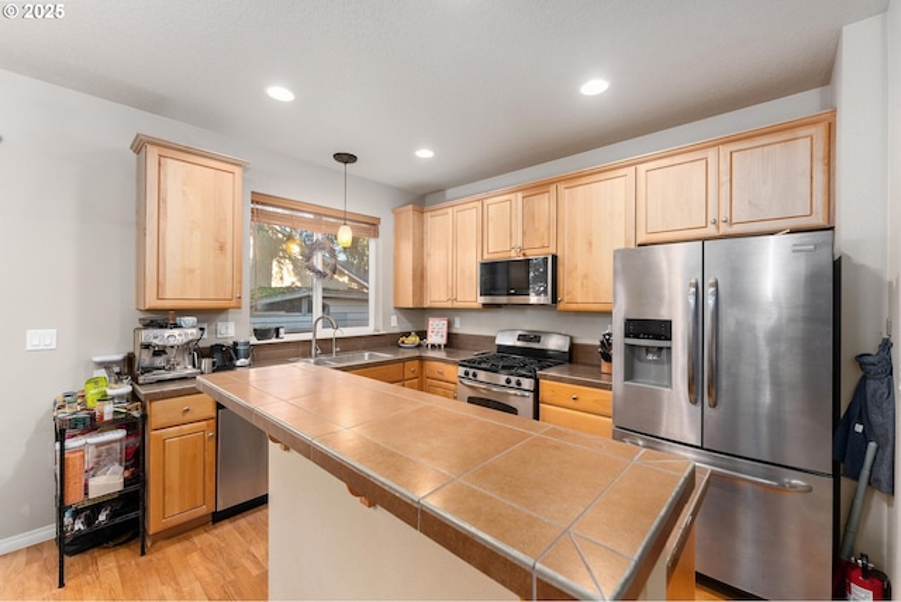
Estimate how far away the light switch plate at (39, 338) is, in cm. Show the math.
Endpoints: (25, 339), (57, 339)
True span ~ 18.4 cm
Span in the image = 57 - 25 = 32 px
Focal length ~ 380 px
Distance from the camera = focal length * true span / span in the image = 380 * 18.4 / 32 = 218.5 cm
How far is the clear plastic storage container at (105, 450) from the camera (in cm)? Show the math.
Endpoints: (125, 429), (86, 478)
True span ~ 34.2 cm
Span in the image = sqrt((125 - 86)**2 + (478 - 429)**2) = 63 px
Distance from the camera = focal length * true span / span in the image = 380 * 34.2 / 63 = 206.3 cm
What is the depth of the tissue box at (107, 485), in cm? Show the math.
Endpoints: (87, 489), (124, 481)
True span ~ 20.4 cm
Span in the image = sqrt((124 - 87)**2 + (489 - 481)**2) = 38 px
Distance from the camera = focal length * true span / span in the image = 380 * 20.4 / 38 = 204.0 cm
